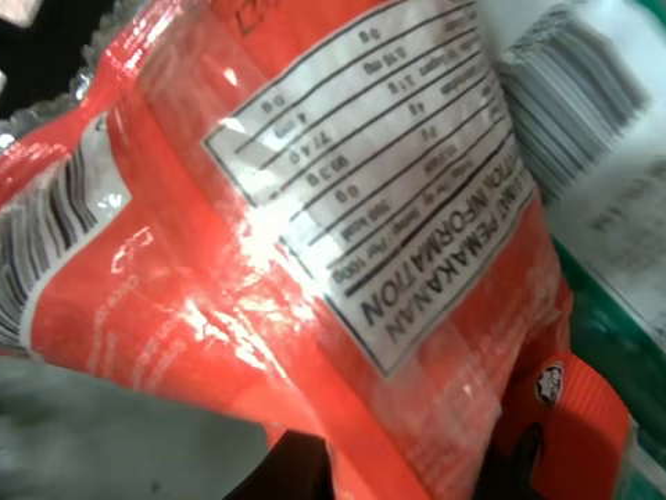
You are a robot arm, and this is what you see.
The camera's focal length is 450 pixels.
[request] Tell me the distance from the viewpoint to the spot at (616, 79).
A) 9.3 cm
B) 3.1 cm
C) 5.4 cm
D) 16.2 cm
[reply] A) 9.3 cm
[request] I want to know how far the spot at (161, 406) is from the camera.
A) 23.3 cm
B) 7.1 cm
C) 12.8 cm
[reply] C) 12.8 cm
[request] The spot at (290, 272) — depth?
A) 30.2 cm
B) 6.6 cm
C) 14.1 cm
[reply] B) 6.6 cm
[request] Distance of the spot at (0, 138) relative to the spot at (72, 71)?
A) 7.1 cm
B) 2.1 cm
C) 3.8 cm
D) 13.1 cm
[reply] B) 2.1 cm
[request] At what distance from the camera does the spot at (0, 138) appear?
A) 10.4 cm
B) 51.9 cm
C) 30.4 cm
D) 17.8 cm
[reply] A) 10.4 cm
